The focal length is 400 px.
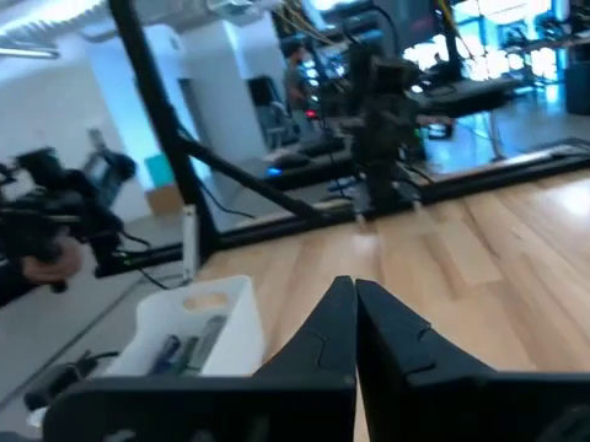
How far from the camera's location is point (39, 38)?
4.144m

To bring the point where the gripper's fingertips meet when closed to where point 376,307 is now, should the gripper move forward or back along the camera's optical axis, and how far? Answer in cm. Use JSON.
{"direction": "back", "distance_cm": 2.4}

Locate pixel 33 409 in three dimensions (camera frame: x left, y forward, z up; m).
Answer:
(0.255, 0.400, -0.185)

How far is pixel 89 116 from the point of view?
4.338m

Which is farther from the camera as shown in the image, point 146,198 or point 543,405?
point 146,198

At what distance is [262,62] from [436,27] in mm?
4569

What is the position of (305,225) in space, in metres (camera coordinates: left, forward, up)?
(-0.021, 0.773, -0.009)

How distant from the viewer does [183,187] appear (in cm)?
78.3

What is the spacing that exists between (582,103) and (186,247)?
4723mm

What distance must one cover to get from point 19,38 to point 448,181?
4.854 m

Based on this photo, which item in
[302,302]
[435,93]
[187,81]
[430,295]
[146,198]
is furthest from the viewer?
[187,81]

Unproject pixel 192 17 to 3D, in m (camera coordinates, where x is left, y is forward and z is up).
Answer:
(1.287, 5.105, 2.564)

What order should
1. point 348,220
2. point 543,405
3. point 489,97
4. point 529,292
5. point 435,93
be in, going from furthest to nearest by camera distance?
1. point 435,93
2. point 489,97
3. point 348,220
4. point 529,292
5. point 543,405

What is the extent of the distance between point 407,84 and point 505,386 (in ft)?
1.859

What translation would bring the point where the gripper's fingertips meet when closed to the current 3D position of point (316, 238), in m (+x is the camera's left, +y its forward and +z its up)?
(-0.023, 0.614, -0.013)

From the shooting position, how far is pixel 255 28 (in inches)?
200.60

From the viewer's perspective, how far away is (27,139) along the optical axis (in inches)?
169.67

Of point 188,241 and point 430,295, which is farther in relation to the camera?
point 188,241

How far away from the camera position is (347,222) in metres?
0.756

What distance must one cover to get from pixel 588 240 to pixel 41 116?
16.461ft

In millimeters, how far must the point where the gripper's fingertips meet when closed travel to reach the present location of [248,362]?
317

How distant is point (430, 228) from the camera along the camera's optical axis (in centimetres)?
61.7

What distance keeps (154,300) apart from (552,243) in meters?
0.489

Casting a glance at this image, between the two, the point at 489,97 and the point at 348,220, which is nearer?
the point at 348,220

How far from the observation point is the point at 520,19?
13.806 ft

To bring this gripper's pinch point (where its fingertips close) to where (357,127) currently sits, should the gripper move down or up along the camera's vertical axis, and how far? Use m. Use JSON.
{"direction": "up", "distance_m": 0.153}

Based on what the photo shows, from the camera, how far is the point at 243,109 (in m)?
5.358
